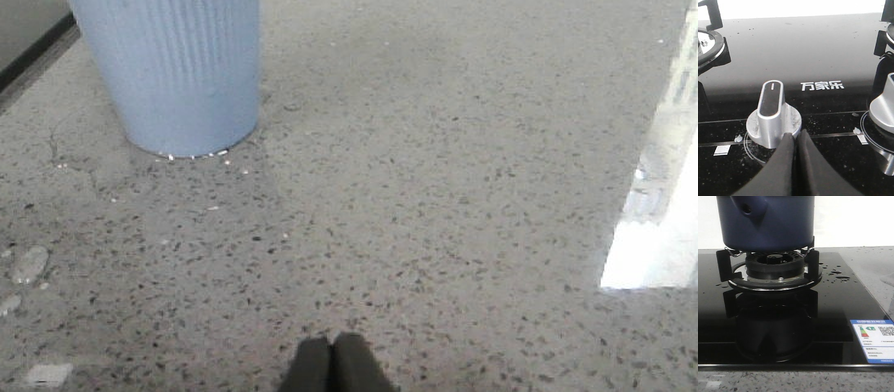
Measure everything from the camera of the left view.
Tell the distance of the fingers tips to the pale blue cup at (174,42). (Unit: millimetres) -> 142
